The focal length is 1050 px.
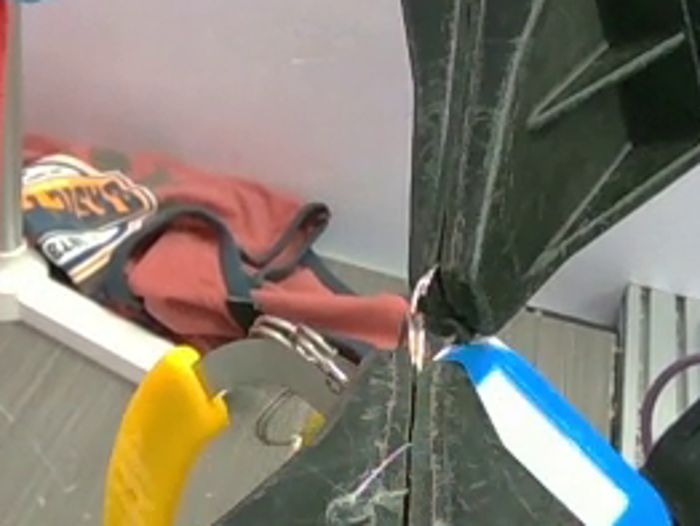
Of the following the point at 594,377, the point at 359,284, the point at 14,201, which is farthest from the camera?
the point at 359,284

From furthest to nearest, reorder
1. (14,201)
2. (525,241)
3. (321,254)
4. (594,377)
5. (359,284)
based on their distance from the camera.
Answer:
1. (321,254)
2. (359,284)
3. (594,377)
4. (14,201)
5. (525,241)

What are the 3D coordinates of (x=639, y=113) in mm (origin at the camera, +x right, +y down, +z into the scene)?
(57, -29, 202)

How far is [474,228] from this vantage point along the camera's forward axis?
0.523 ft

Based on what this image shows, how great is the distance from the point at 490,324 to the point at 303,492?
0.073 meters

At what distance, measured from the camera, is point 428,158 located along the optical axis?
0.168m

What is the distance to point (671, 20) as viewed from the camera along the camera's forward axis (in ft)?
0.638

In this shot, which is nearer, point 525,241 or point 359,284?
point 525,241

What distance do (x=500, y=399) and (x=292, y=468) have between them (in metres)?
0.064

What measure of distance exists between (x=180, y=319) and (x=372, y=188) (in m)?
0.240

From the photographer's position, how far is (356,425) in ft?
0.370

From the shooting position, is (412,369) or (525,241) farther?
(525,241)

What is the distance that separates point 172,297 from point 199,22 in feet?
0.818

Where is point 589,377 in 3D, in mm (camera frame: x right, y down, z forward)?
(178, 85, 770)

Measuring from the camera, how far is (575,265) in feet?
2.837

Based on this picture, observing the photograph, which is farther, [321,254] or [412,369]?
[321,254]

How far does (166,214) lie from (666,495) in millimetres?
387

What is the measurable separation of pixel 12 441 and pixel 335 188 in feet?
1.136

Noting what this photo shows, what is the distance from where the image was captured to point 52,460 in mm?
638

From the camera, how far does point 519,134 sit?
16.7 centimetres

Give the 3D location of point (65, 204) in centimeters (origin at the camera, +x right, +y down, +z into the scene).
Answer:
(-20.3, -4.2, 76.4)

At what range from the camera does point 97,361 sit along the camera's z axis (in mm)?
704

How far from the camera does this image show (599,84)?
7.37 inches
